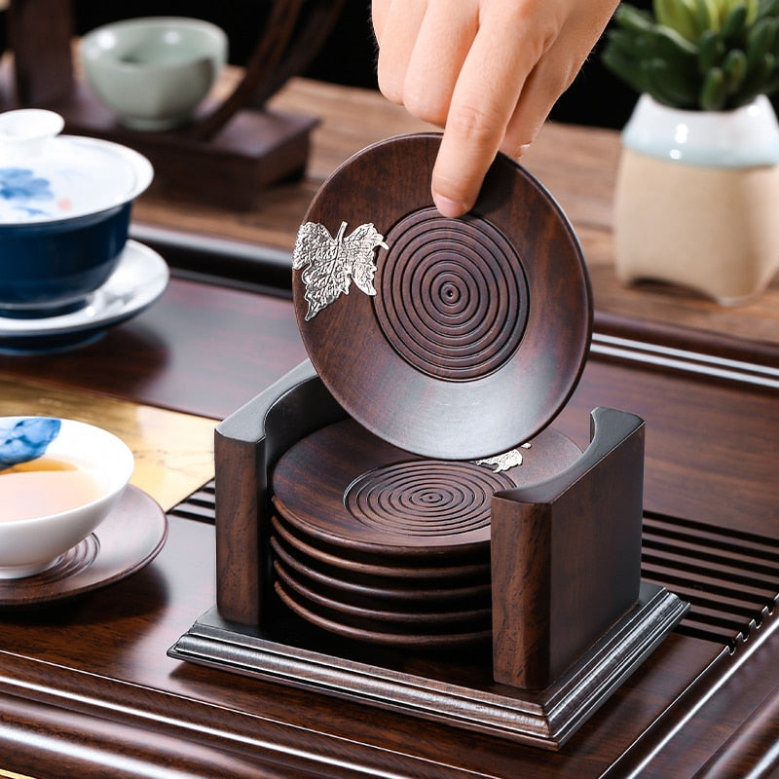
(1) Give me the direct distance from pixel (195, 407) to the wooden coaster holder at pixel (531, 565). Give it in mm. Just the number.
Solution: 249
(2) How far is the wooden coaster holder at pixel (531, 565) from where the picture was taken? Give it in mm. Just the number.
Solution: 593
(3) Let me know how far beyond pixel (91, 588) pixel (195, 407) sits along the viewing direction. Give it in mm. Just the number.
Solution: 165
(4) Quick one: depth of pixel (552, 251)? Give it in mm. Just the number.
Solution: 613
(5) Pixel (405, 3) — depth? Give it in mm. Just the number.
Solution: 616
